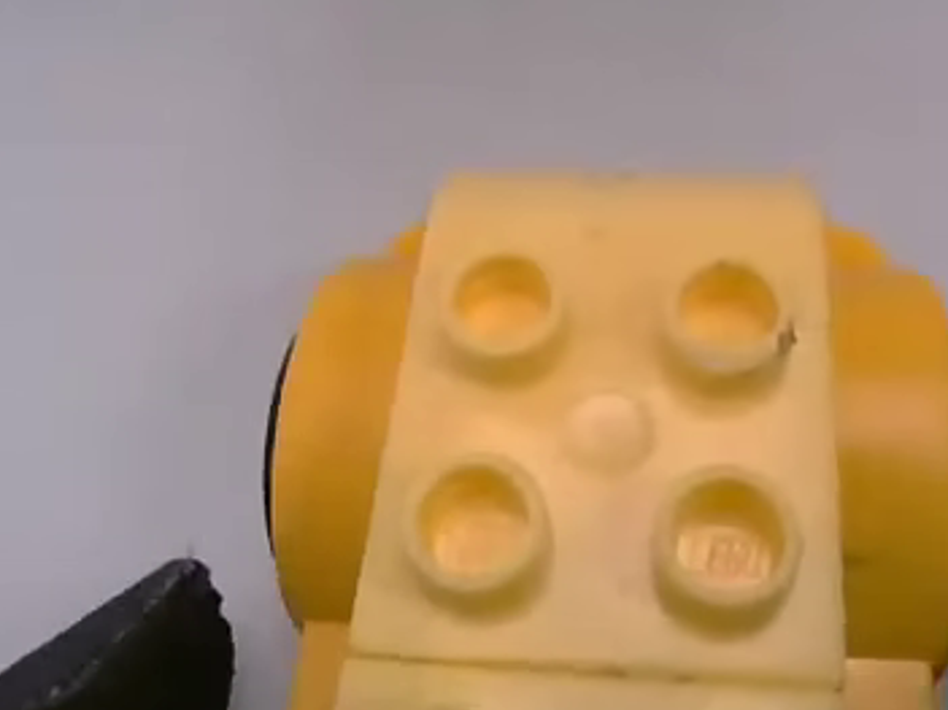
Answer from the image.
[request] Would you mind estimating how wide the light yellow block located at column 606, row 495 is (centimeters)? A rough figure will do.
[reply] 3 centimeters.
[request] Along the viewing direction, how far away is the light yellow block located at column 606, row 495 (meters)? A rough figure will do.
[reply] 0.07 meters.
